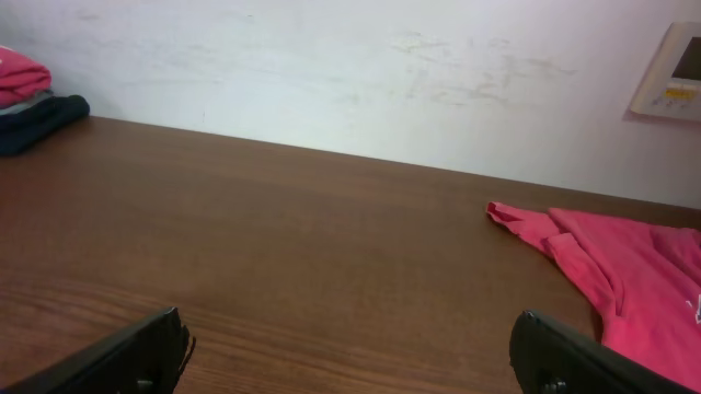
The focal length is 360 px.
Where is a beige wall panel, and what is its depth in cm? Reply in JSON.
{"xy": [670, 70], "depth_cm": 48.6}
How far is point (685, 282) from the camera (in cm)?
38.3
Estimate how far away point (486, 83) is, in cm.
54.3
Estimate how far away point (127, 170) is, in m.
0.501
